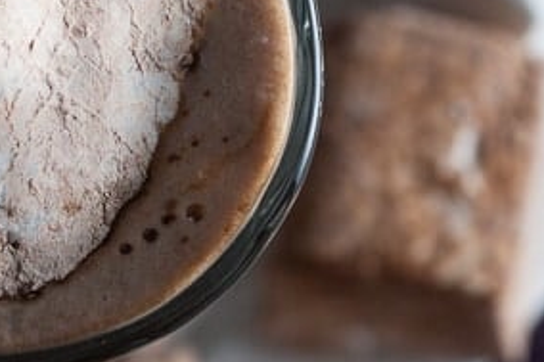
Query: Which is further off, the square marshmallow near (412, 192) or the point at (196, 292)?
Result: square marshmallow near (412, 192)
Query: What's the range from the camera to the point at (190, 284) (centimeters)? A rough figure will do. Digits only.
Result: 25
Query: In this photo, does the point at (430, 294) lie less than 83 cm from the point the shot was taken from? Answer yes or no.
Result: yes
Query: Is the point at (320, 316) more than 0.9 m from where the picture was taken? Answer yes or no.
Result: no
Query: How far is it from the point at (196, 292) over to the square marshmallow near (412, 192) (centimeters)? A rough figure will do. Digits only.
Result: 12
